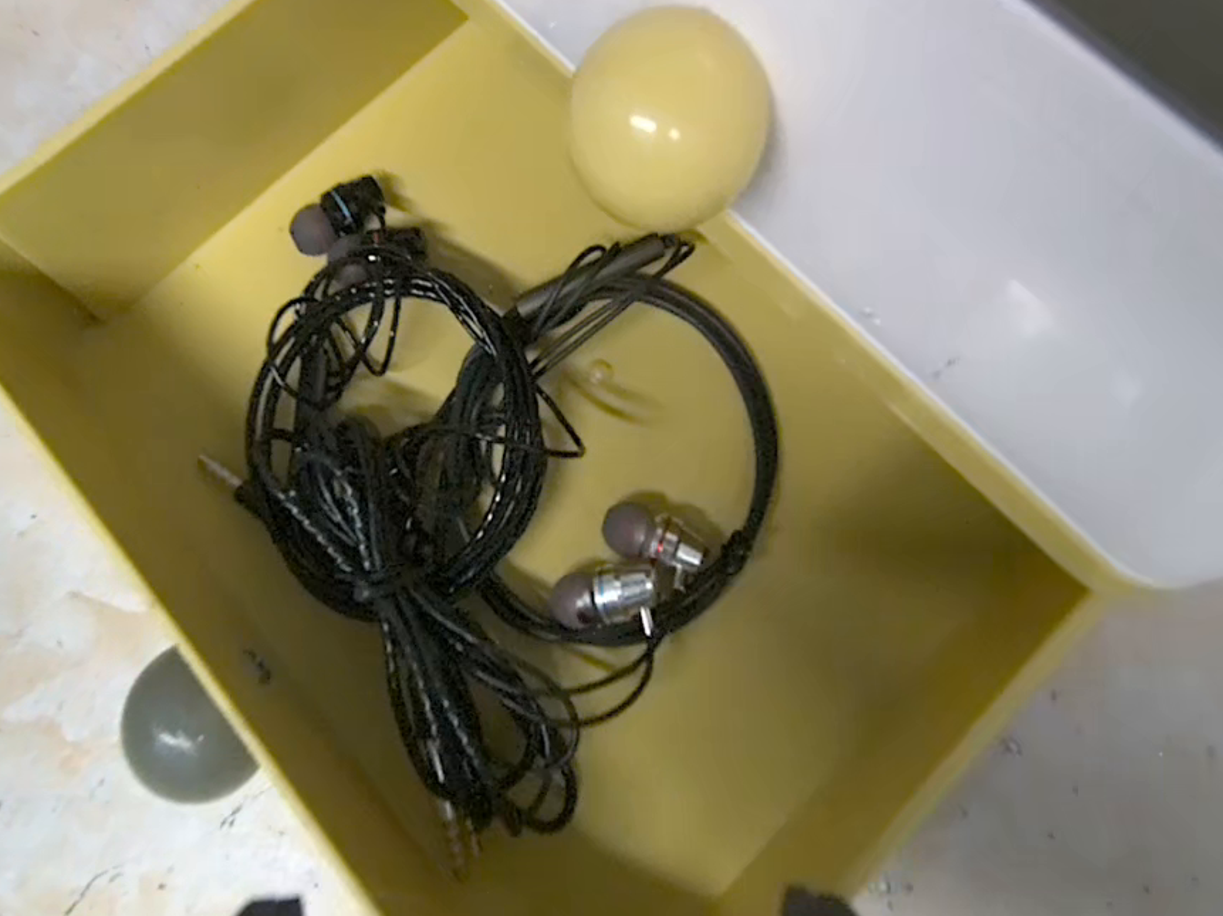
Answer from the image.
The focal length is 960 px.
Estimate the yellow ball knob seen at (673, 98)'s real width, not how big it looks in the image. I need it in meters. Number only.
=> 0.026
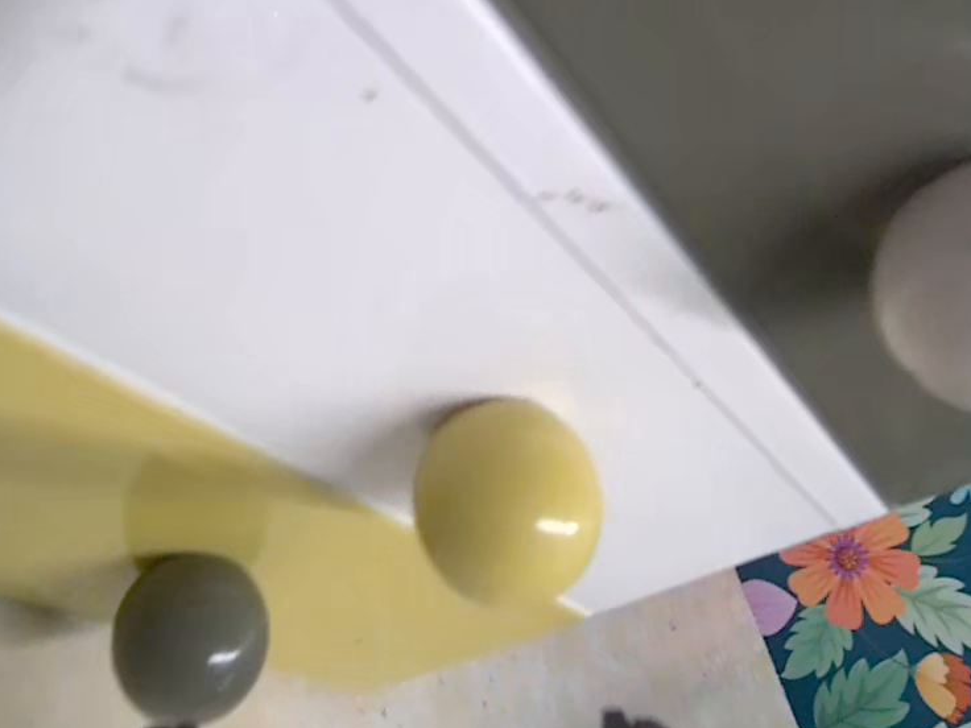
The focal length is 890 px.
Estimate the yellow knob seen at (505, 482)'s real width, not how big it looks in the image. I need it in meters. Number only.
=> 0.026
